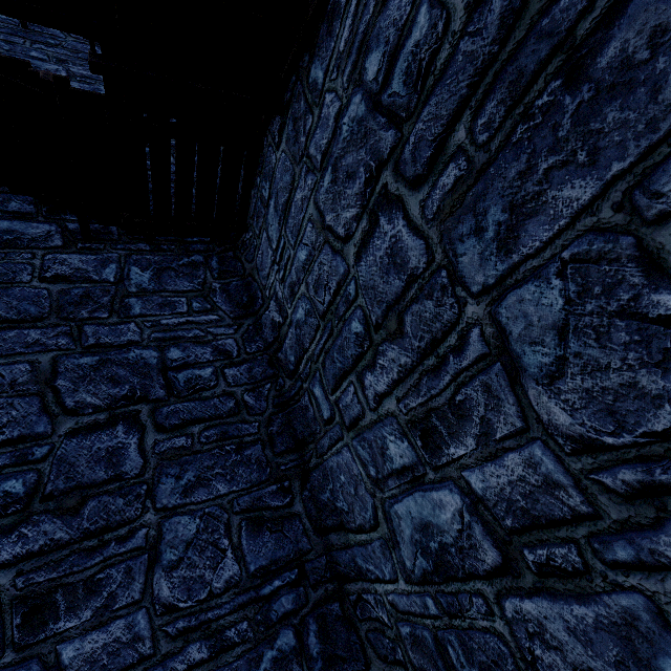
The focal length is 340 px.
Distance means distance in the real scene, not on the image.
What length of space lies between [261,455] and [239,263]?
124 inches

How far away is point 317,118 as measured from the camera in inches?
124

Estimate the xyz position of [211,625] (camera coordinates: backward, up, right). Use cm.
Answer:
(-307, -265, -114)

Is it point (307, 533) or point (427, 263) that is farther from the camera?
point (307, 533)

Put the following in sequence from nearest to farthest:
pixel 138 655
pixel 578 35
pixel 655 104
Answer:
pixel 655 104 < pixel 578 35 < pixel 138 655

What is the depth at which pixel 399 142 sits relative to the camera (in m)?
2.23

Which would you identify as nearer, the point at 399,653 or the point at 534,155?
the point at 534,155

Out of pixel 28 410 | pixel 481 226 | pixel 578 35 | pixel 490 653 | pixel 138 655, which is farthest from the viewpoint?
pixel 28 410

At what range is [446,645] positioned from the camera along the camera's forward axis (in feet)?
7.71

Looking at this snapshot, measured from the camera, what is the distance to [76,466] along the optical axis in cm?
338

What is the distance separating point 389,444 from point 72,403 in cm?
347

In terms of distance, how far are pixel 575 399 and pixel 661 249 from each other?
66 centimetres

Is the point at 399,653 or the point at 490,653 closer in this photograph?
the point at 490,653

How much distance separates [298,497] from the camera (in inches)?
154

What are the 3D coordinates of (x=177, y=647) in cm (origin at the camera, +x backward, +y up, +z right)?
(-291, -271, -137)

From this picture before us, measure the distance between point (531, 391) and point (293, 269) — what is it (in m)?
2.98

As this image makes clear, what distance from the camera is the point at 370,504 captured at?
3.03 meters

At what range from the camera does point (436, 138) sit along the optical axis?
197 centimetres

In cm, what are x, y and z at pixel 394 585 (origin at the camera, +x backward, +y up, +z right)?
(-283, -211, 50)

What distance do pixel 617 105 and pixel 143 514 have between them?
449 centimetres

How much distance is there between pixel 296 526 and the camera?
148 inches

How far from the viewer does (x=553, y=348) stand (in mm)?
1523

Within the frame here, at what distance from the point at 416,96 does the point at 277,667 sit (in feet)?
15.5
